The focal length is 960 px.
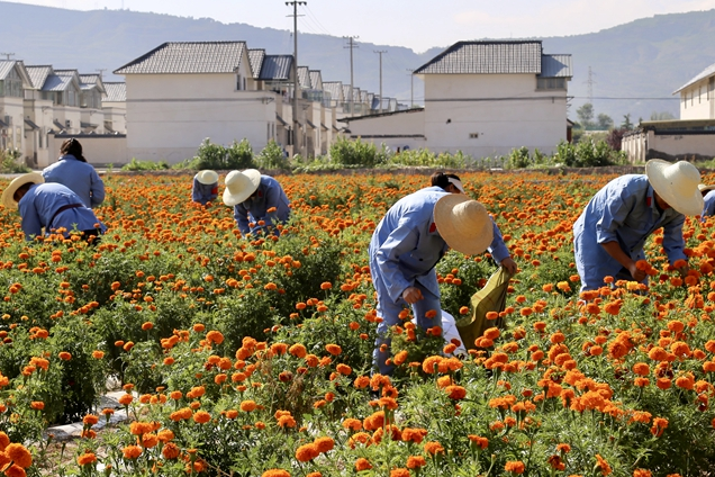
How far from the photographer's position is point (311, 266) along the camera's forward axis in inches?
312

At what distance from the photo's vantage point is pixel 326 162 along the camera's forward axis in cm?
3863

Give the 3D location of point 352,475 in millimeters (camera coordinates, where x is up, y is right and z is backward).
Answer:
(-810, -17, -3332)

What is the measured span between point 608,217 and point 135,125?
5193 cm

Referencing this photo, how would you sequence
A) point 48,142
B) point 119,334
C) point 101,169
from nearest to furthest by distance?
point 119,334 < point 101,169 < point 48,142

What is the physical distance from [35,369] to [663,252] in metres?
4.65

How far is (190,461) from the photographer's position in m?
3.69

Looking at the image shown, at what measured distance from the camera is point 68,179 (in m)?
10.4

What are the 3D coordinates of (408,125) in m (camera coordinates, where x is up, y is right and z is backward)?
(7.33, 3.32, -61.97)

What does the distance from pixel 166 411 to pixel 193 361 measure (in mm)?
886

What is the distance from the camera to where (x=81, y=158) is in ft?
36.3

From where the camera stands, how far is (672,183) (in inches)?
253

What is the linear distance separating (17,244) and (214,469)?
16.1ft

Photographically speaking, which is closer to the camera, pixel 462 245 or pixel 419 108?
pixel 462 245

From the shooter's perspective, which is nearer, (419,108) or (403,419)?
(403,419)

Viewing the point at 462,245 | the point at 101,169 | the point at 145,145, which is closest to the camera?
the point at 462,245

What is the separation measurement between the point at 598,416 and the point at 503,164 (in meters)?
39.6

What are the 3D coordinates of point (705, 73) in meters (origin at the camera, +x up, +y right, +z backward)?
(9.98, 21.10, -57.41)

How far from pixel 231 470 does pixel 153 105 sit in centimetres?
5418

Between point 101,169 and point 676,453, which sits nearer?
point 676,453

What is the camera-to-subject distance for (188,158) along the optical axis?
55696mm

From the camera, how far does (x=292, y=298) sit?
305 inches

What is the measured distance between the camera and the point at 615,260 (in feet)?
22.7
